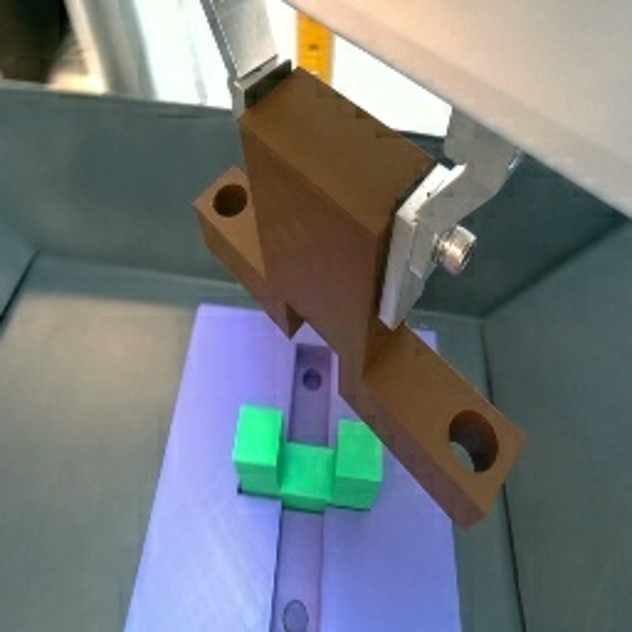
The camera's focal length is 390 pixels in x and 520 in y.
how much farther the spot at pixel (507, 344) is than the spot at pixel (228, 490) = 10 centimeters
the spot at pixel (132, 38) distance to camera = 41 centimeters
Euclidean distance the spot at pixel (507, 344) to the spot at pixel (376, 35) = 38 centimeters
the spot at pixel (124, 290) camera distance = 44 centimeters
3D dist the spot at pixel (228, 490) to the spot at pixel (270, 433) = 7 centimeters
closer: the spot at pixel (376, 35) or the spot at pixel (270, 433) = the spot at pixel (376, 35)
